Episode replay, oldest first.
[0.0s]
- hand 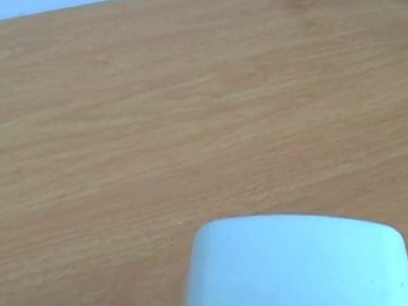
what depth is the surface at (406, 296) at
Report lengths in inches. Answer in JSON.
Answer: {"answer_in": 3.3}
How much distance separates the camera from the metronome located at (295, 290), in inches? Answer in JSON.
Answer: {"answer_in": 3.3}
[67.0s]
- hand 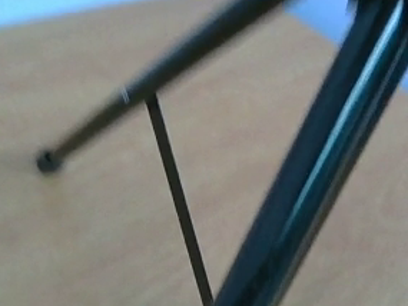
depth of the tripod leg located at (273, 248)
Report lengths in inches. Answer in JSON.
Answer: {"answer_in": 5.3}
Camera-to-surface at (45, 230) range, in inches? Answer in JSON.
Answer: {"answer_in": 14.7}
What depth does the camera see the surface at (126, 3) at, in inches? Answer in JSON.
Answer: {"answer_in": 25.1}
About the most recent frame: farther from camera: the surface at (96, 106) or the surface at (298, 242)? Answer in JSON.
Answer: {"answer": "surface at (96, 106)"}
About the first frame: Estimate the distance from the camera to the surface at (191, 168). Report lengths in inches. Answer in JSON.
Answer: {"answer_in": 15.7}
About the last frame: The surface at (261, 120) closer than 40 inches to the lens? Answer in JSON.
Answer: {"answer": true}
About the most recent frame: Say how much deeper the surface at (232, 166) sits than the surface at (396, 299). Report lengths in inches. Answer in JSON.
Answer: {"answer_in": 3.0}
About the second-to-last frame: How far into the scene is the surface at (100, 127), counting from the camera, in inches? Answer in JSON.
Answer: {"answer_in": 17.3}
